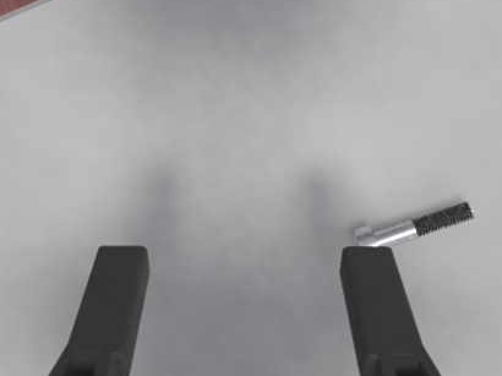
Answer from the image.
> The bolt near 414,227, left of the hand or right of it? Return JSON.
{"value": "right"}
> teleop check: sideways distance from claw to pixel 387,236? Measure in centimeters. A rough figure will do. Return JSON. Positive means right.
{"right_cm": 4}
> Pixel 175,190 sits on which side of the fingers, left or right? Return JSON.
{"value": "left"}
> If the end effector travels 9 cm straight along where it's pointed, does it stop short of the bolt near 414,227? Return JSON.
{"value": false}
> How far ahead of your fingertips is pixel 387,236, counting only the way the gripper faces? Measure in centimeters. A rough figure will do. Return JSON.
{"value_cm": 5}
